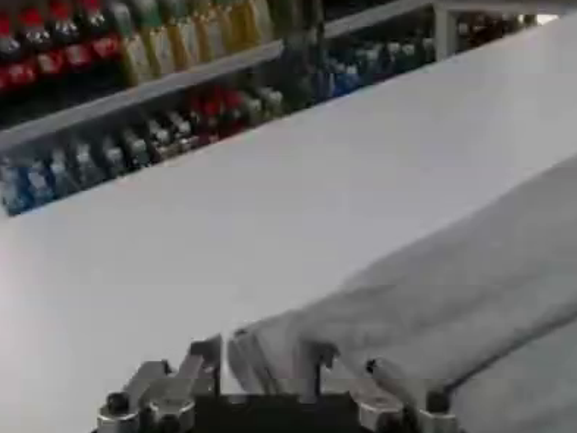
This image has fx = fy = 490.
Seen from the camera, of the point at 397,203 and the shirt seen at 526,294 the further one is the point at 397,203.
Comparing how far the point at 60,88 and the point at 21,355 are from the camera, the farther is the point at 60,88.
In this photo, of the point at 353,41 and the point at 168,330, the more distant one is the point at 353,41.
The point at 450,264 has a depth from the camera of 33.0 centimetres.
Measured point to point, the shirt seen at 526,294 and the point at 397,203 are 15.0 centimetres apart.
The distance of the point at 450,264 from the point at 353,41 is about 146.4 centimetres.
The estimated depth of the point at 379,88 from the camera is 68.8 centimetres.
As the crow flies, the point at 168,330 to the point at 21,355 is 11.4 centimetres.
